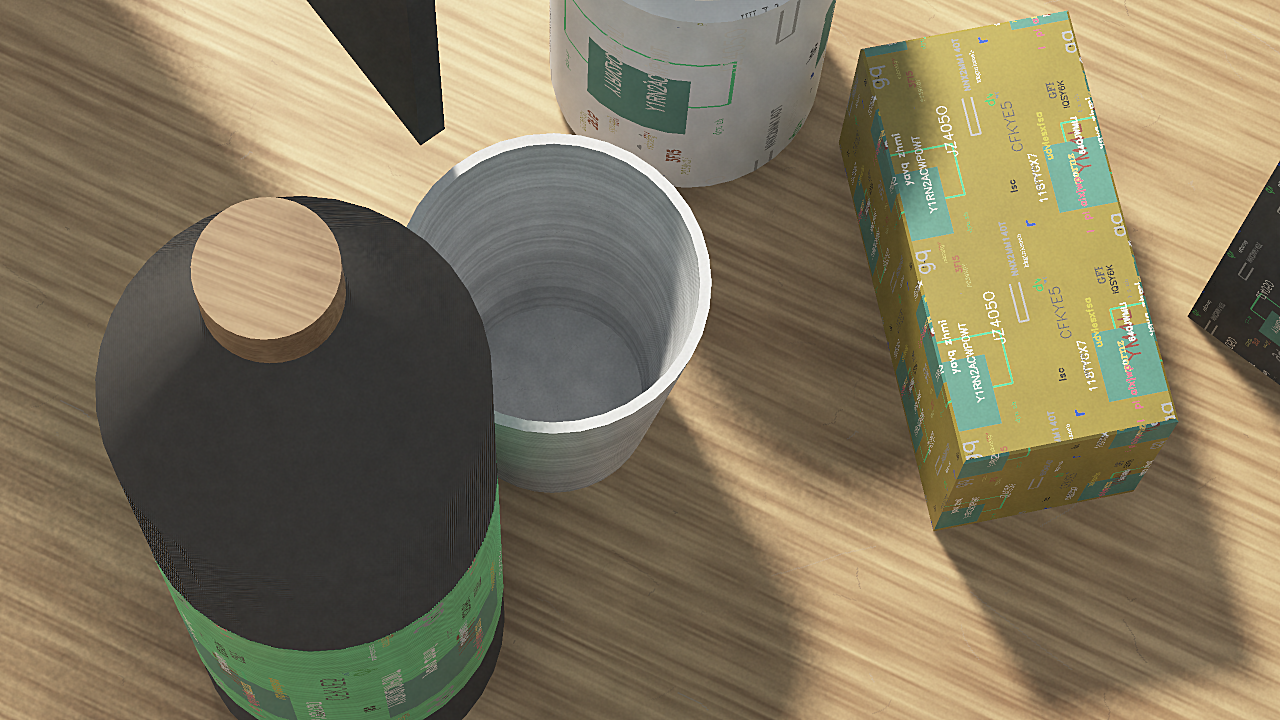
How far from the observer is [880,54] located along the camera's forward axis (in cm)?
93.8

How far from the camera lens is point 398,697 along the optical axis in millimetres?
873

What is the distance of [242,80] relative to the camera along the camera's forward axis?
101.1 centimetres

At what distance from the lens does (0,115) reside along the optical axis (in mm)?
1006

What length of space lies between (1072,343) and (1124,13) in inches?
6.05

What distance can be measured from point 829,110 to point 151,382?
35.2 centimetres

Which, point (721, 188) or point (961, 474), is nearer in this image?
point (961, 474)

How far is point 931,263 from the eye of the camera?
92.0 centimetres

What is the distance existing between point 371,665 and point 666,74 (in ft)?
0.632

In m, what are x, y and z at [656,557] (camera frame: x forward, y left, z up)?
(0.971, -0.005, -0.057)

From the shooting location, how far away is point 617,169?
0.899 metres

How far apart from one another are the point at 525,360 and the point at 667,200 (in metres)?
0.108

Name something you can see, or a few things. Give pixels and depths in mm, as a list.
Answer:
- box [1003,271]: 920 mm

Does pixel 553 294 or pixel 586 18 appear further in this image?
pixel 553 294

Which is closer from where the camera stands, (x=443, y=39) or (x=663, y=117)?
(x=663, y=117)

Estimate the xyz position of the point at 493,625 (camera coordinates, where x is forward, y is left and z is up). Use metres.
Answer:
(0.911, 0.040, -0.072)

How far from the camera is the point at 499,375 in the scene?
3.220 feet

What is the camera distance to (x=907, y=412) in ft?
3.213
